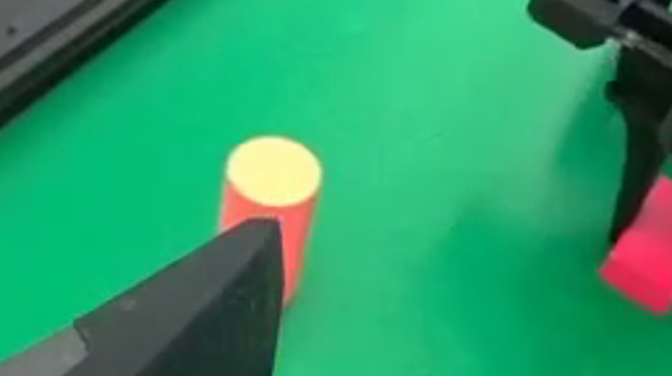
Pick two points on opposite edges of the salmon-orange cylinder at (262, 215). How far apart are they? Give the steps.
Actual size ≈ 2.7 cm
Opposite edges: (224, 207), (308, 226)
Size in the image = √((308 - 224)² + (226 - 207)²) = 86 px
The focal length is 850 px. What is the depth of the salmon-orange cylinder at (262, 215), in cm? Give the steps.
Depth = focal length × actual size / size in the image = 850 × 2.7 / 86 = 26.7 cm
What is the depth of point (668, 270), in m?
0.329
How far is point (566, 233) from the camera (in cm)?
35.7
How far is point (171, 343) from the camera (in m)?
0.073
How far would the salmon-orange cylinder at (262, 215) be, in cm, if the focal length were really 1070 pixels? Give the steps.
Depth = focal length × actual size / size in the image = 1070 × 2.7 / 86 = 33.6 cm
